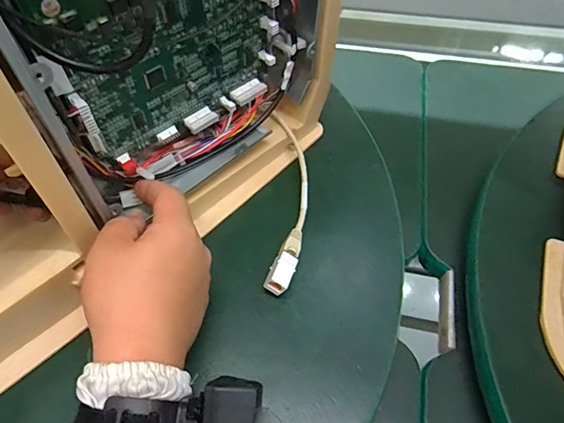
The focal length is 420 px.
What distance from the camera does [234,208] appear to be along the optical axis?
1.304 ft

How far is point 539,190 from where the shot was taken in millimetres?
422

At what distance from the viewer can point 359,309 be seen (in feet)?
1.128

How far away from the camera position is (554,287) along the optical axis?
350 mm

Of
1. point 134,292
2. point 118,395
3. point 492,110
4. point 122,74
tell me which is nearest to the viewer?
point 118,395

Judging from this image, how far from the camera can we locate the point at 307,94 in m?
0.410

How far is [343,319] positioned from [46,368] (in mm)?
231

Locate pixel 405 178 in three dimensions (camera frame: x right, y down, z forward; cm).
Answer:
(13.6, -3.7, 48.1)

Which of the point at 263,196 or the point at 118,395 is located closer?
the point at 118,395

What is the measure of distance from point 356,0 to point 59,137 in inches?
29.13

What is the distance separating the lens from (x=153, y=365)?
0.229m

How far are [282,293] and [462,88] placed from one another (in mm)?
419

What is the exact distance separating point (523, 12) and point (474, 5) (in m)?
0.089

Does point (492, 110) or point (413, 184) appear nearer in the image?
point (413, 184)

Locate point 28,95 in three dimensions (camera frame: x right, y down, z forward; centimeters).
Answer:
(-16.5, -7.6, 26.6)

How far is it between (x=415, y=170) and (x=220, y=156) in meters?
0.235

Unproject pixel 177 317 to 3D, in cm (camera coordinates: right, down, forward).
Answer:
(-6.3, 6.4, 25.3)

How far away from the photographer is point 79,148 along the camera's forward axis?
11.85 inches

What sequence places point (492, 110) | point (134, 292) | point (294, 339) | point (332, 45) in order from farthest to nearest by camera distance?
point (492, 110) > point (332, 45) > point (294, 339) > point (134, 292)

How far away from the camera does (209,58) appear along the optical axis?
0.342 meters

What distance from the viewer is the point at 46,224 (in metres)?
0.341

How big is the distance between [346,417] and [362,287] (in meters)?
0.101
